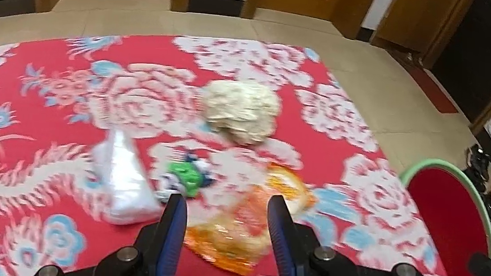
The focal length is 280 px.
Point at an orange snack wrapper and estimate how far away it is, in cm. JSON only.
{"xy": [238, 233], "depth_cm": 17.1}
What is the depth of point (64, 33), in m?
1.203
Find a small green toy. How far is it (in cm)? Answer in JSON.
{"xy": [185, 175], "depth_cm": 19.2}
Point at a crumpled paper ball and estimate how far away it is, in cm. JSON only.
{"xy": [241, 109], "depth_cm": 22.3}
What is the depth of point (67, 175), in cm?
18.6
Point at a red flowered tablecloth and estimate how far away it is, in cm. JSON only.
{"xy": [323, 122], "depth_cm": 29.8}
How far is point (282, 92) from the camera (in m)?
0.316
